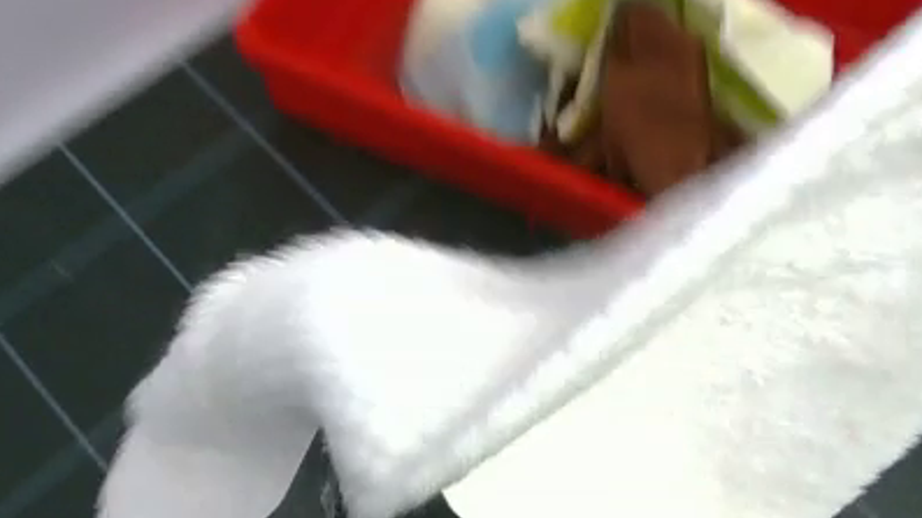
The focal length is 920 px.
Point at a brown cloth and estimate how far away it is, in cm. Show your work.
Position in the image: (656, 133)
Edges: (623, 185), (698, 38)
Size in the image = sqrt((698 - 623)**2 + (185 - 38)**2) = 165 px
Physical size ~ 8.9 cm
Depth = focal length * physical size / size in the image = 920 * 8.9 / 165 = 49.6 cm
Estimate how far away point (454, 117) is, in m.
0.593
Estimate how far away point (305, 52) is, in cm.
66.2
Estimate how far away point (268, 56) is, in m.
0.576
